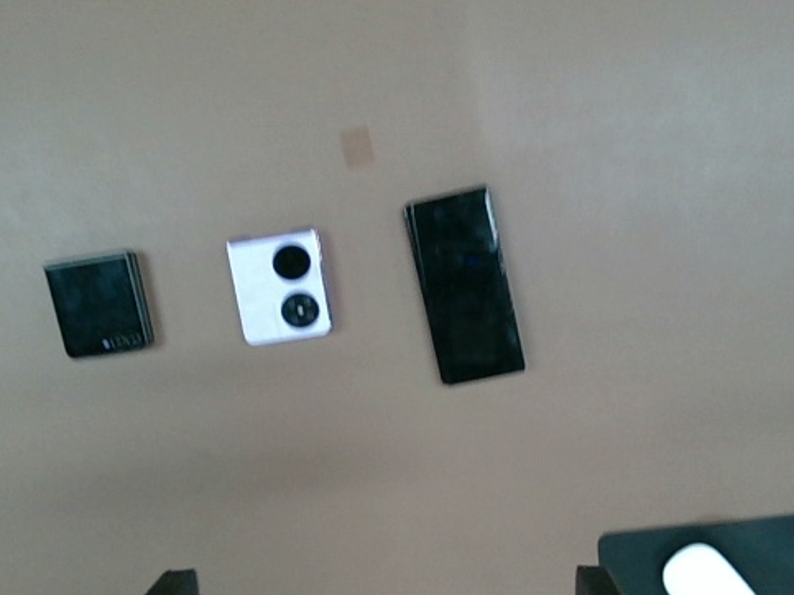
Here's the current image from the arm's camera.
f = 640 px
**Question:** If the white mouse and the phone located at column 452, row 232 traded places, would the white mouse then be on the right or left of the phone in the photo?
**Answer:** Left.

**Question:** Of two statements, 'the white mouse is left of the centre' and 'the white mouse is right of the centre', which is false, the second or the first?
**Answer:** The first.

